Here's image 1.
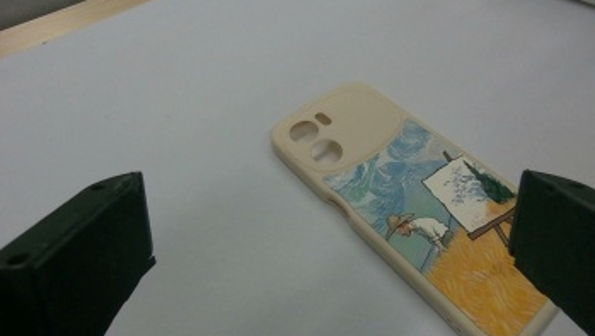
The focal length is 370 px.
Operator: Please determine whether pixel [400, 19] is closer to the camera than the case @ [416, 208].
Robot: nope
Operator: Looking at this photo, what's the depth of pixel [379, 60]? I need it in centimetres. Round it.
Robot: around 29 cm
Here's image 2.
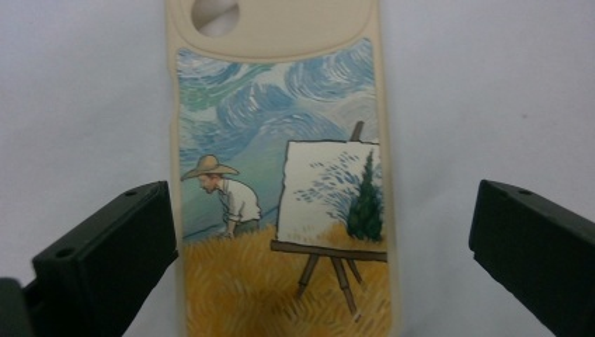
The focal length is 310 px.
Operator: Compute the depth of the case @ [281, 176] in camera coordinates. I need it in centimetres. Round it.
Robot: around 11 cm
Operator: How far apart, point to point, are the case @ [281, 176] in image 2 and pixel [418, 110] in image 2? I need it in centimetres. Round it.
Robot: around 6 cm
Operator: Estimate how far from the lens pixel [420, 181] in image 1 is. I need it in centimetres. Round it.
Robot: around 20 cm
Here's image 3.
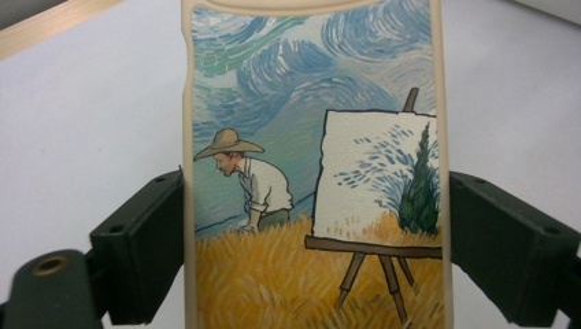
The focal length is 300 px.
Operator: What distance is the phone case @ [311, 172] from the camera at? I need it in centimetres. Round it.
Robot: around 8 cm
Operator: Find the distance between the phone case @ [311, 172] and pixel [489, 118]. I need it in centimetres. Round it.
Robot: around 19 cm
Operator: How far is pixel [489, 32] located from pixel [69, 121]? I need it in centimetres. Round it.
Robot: around 35 cm
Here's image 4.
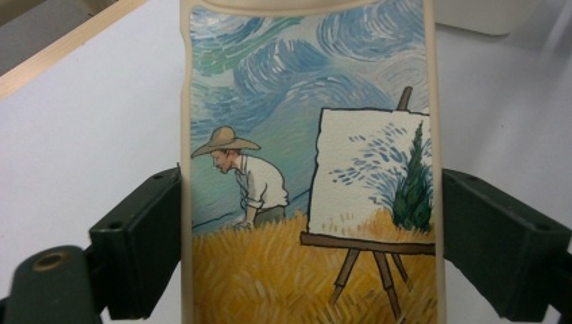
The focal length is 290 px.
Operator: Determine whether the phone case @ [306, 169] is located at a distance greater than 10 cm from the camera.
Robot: nope
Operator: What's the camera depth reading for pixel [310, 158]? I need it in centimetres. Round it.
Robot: around 8 cm
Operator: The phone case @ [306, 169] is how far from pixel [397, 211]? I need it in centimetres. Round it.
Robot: around 3 cm
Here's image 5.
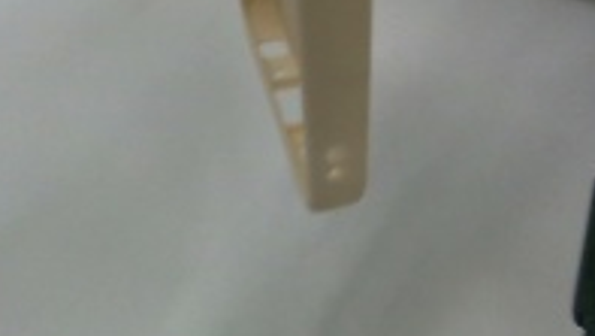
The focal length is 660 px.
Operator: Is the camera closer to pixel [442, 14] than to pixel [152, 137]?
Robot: nope
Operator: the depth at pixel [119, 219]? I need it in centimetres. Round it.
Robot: around 21 cm
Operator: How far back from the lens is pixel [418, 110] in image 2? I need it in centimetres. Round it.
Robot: around 13 cm
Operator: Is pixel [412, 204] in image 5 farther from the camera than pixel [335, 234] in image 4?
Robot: yep
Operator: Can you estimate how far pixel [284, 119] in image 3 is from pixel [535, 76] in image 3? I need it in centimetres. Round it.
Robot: around 24 cm
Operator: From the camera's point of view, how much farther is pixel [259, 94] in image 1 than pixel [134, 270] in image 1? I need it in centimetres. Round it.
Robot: around 19 cm
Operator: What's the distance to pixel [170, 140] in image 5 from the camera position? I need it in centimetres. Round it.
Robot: around 23 cm
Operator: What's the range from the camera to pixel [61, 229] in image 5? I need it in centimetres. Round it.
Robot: around 21 cm
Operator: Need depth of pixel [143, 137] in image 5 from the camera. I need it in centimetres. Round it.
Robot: around 23 cm
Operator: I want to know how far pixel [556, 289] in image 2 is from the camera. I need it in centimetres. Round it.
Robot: around 6 cm
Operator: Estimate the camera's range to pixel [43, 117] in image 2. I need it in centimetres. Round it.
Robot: around 12 cm
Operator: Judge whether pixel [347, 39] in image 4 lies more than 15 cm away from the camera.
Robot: nope
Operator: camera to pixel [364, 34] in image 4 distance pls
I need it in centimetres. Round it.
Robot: around 8 cm
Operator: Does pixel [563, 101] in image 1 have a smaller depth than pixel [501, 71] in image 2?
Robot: nope
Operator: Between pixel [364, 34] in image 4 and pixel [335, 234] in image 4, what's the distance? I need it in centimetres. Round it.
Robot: around 6 cm
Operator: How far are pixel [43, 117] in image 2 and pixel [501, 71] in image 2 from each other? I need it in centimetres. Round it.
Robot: around 19 cm
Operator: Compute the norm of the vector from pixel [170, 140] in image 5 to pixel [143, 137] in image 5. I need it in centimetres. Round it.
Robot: around 1 cm
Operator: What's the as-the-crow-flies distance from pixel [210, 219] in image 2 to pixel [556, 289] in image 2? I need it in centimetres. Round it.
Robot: around 10 cm
